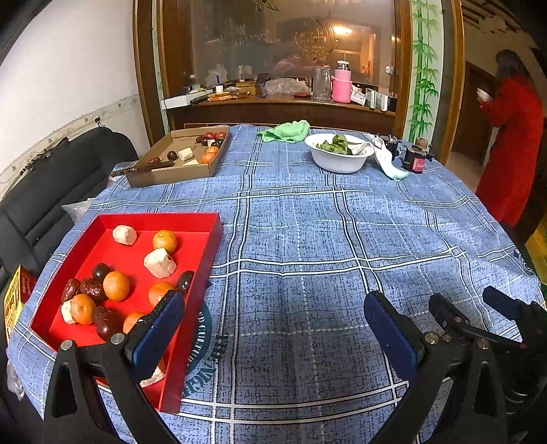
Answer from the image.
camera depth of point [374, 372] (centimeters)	13.7
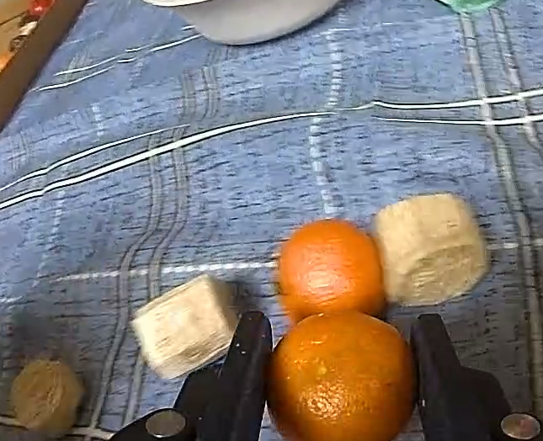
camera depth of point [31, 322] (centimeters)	22.8
